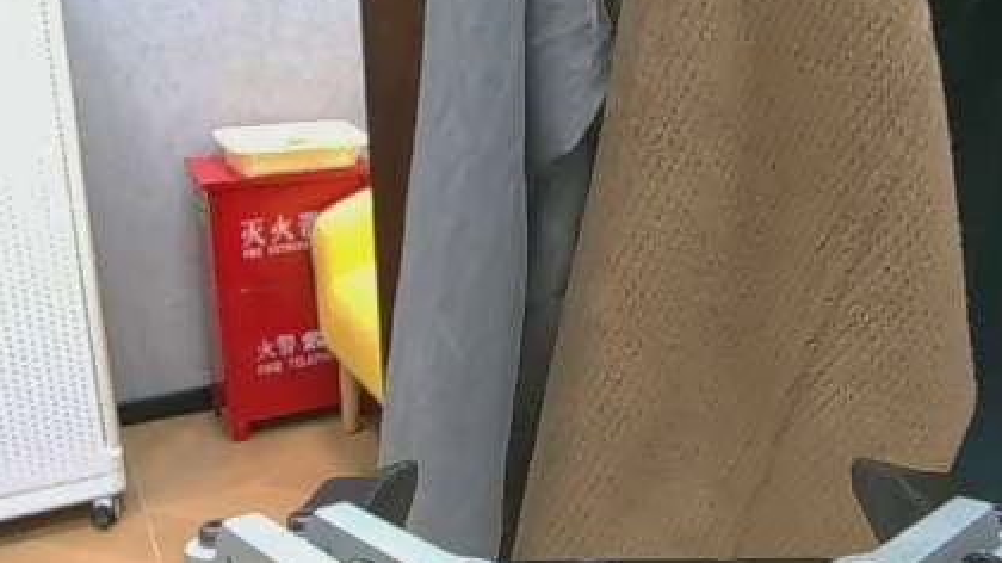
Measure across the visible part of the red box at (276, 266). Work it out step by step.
Actual size ≈ 52.4 cm
Opposite edges: (276, 177), (276, 418)
Apparent size = 418 - 177 = 241 px
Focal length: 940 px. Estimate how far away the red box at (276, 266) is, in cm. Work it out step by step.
Distance = focal length · actual size / apparent size = 940 · 52.4 / 241 = 204.4 cm
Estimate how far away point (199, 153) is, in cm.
200.9
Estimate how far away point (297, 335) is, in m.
1.992
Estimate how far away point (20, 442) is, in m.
1.586
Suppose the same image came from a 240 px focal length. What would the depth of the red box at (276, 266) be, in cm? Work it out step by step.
Distance = focal length · actual size / apparent size = 240 · 52.4 / 241 = 52.2 cm
